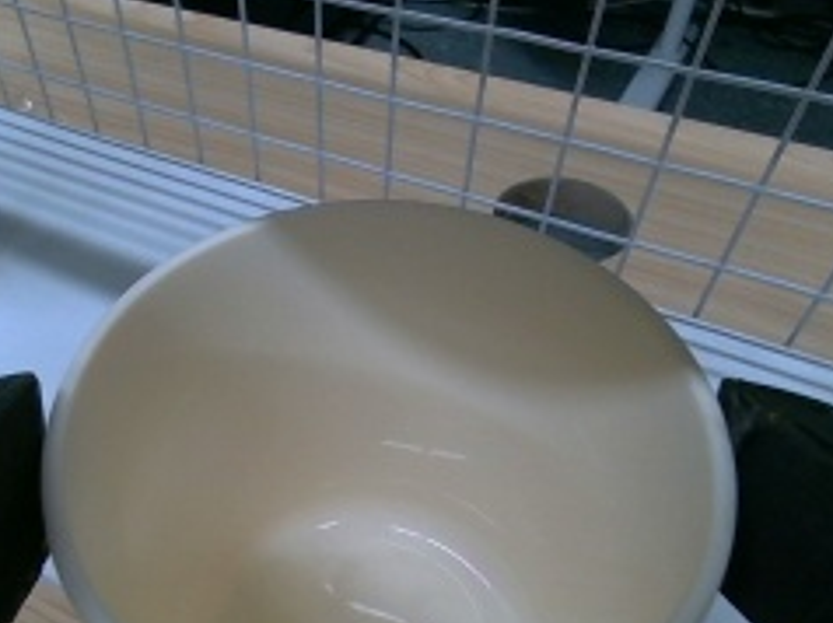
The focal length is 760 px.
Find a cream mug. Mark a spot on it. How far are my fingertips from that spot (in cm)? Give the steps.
Where the fingertips would meet: at (370, 432), depth ≈ 11.2 cm
Cream mug: at (390, 467), depth ≈ 14.2 cm
Ahead = object depth − fingertip depth = 14.2 − 11.2 = 3.0 cm
Right of the fingertips ≈ 0.6 cm
Down from the fingertips ≈ 0.8 cm
Straight-line distance = √(ahead² + right² + down²) = √(3.0² + 0.6² + 0.8²) = 3.2 cm
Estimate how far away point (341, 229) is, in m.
0.109
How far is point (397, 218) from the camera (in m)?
0.107
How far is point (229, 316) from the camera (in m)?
0.111
